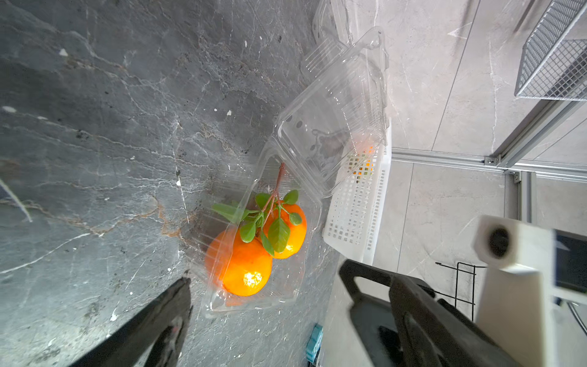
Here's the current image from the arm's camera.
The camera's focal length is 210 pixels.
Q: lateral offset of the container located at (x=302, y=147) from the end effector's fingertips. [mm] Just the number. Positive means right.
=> 18
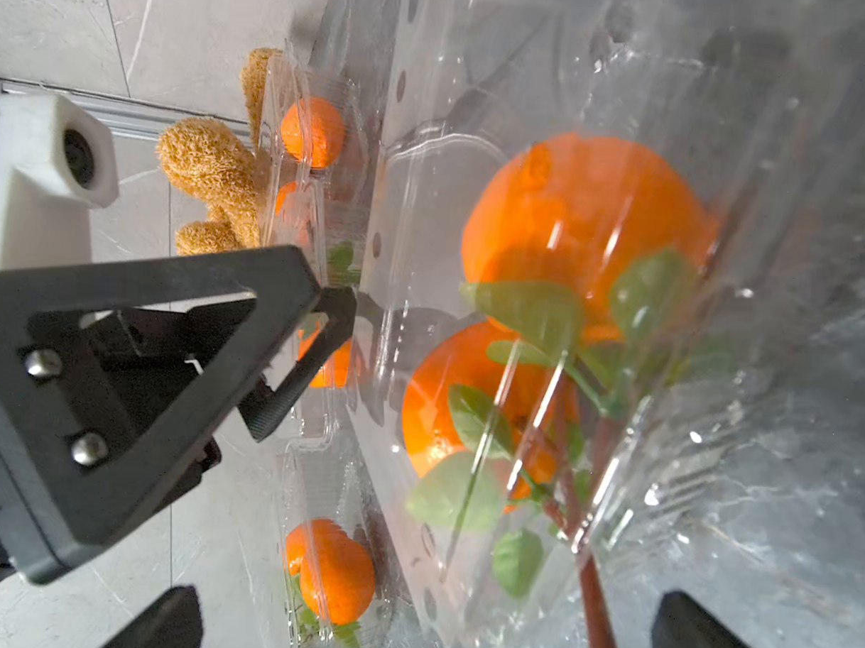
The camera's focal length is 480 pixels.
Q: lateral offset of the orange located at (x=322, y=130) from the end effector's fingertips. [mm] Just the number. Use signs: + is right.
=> -101
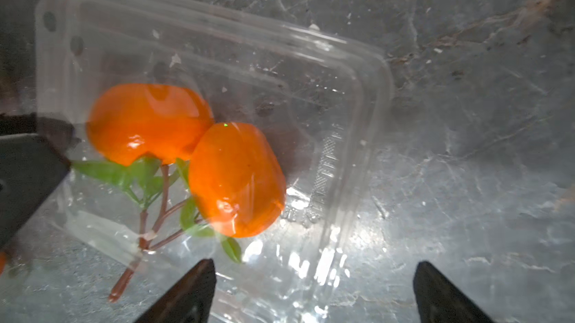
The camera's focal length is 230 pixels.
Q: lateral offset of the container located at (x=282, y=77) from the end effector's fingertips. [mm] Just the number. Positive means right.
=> -25
